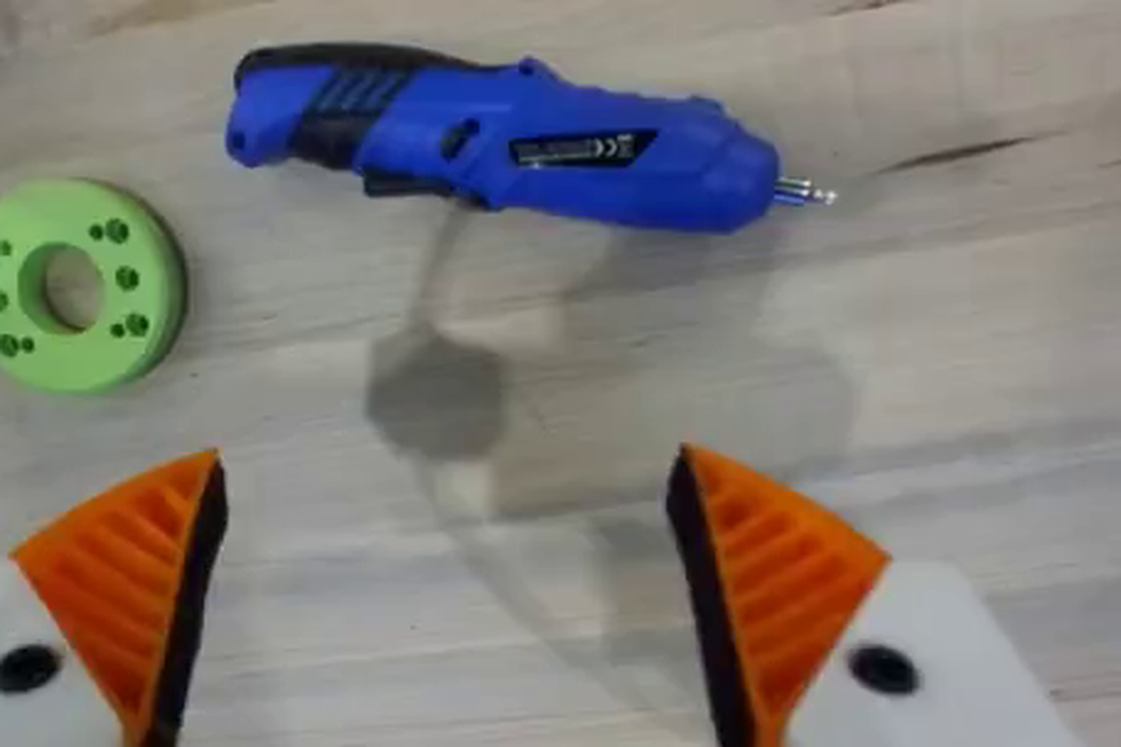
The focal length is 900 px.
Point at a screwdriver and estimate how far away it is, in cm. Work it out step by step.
Position in the image: (492, 143)
Opposite edges: (234, 101), (778, 166)
Size in the image = sqrt((778 - 234)^2 + (166 - 101)^2) = 548 px
Physical size: about 19.8 cm
Depth = focal length * physical size / size in the image = 900 * 19.8 / 548 = 32.5 cm
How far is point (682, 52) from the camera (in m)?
0.347
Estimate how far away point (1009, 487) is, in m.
0.364
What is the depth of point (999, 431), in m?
0.360
